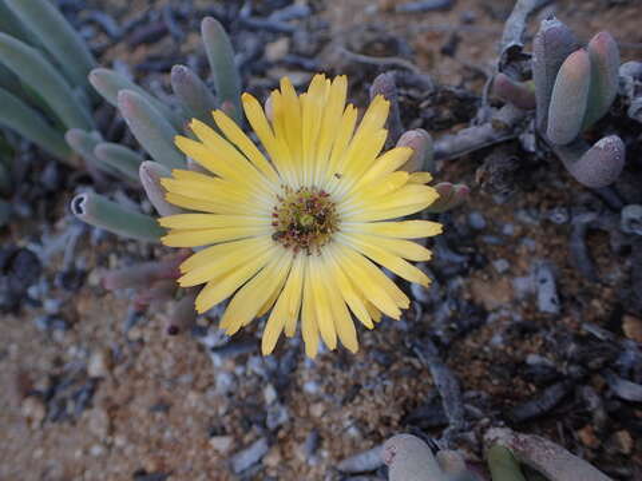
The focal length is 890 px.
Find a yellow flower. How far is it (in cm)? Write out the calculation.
Location: (298, 217)
Edges: (191, 128), (408, 305)
Apparent size = √((408 - 191)² + (305 - 128)²) = 280 px
True size ≈ 4.4 cm
Depth = focal length · true size / apparent size = 890 · 4.4 / 280 = 14.0 cm
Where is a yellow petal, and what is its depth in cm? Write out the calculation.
Location: (210, 221)
Edges: (158, 221), (269, 221)
Apparent size = 269 - 158 = 111 px
True size ≈ 1.7 cm
Depth = focal length · true size / apparent size = 890 · 1.7 / 111 = 13.6 cm
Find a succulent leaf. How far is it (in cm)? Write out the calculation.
Location: (549, 62)
Edges: (538, 127), (557, 19)
Apparent size = √((557 - 538)² + (127 - 19)²) = 110 px
True size ≈ 1.7 cm
Depth = focal length · true size / apparent size = 890 · 1.7 / 110 = 13.8 cm
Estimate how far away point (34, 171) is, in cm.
19.6
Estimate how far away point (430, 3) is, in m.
0.202
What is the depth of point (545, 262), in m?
0.166
